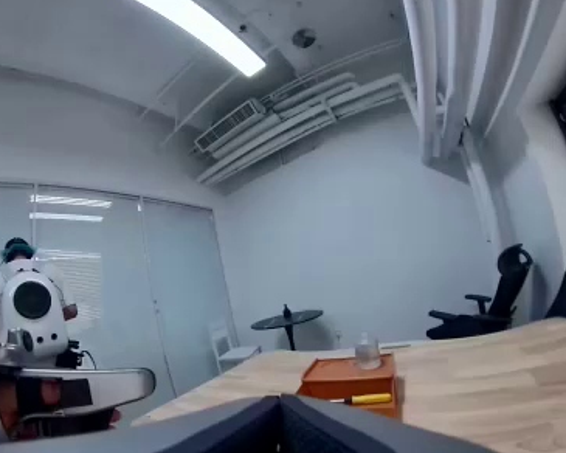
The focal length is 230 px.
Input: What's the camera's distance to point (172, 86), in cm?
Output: 237.4 cm
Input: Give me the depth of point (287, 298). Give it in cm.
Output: 271.9 cm
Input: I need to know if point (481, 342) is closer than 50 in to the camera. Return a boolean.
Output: true
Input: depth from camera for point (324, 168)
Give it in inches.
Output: 108.2 in
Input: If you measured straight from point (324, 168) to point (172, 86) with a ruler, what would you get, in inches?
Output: 76.2 in
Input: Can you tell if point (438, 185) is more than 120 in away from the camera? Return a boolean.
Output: false
